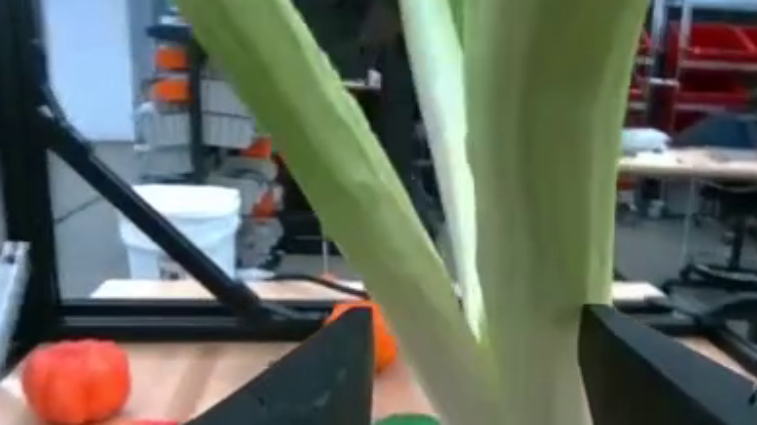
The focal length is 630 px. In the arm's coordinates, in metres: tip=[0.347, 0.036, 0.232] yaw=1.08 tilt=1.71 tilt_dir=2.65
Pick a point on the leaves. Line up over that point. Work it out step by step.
Leaves: at (510, 141)
Spot straight below the gripper: (475, 328)
Gap right in the image: about 0.005 m
Gap up in the image: about 0.006 m
Image right, in the arm's axes = (cos(yaw), sin(yaw)) = (cos(1.08), sin(1.08)) = (0.471, 0.882)
Image up, in the arm's axes = (-sin(yaw), cos(yaw)) = (-0.882, 0.471)
Move = gap right * image right + gap up * image up = 0.005 * (0.471, 0.882) + 0.006 * (-0.882, 0.471) = (-0.003, 0.007) m
Target = tip + move = (0.347, 0.036) + (-0.003, 0.007) = (0.344, 0.043) m
Length of the move = sqrt((-0.003)^2 + 0.007^2) = 0.008 m
Lined up before the move (within 0.02 m)? 0.008 < 0.02, so yes
